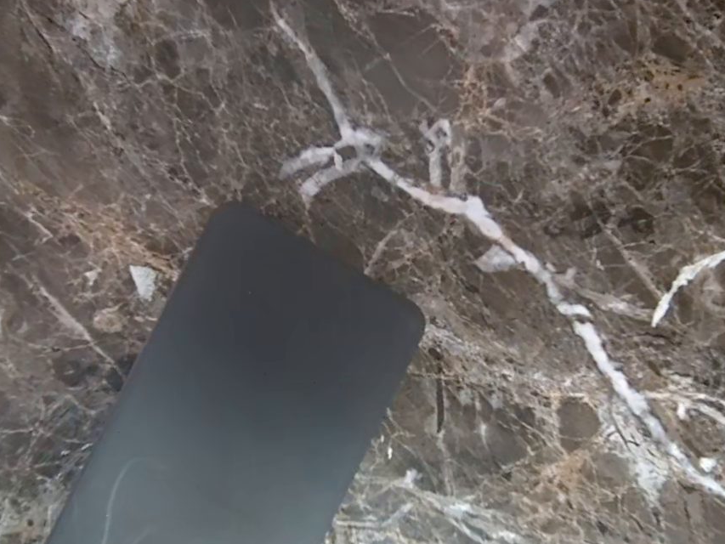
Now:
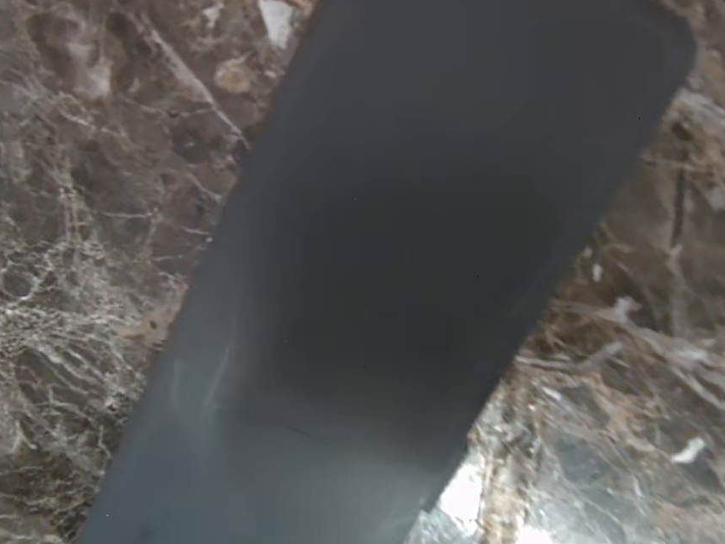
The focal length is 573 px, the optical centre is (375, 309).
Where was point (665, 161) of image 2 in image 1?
[428, 374]
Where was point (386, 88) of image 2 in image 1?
[225, 349]
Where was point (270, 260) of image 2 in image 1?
[138, 475]
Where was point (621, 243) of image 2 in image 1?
[404, 431]
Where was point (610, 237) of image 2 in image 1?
[397, 427]
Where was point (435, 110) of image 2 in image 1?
[260, 362]
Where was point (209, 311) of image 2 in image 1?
[86, 518]
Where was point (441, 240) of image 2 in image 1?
[268, 451]
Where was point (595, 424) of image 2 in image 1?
out of view
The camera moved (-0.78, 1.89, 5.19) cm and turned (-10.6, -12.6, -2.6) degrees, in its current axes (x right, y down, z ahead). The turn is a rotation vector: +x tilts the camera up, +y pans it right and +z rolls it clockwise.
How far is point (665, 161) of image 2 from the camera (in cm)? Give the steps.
Match in image 1: (428, 374)
Lens distortion: small, but non-square pixels can throw off triangulation
Depth by eye ~ 13.1 cm
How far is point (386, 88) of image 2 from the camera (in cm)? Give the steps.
Match in image 1: (225, 349)
Lens distortion: small, but non-square pixels can throw off triangulation
Depth by eye ~ 10.9 cm
